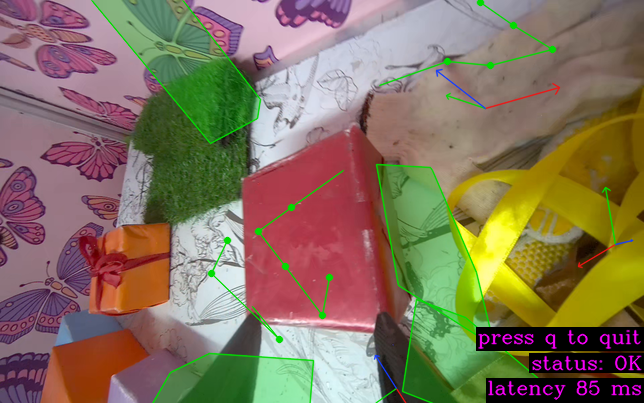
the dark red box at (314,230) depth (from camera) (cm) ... 17
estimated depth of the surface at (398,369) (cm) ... 7
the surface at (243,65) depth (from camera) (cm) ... 39
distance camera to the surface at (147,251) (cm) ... 41
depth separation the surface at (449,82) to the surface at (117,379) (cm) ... 13
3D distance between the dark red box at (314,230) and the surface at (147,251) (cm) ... 39
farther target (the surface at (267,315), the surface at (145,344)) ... surface at (145,344)
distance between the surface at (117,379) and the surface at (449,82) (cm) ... 53
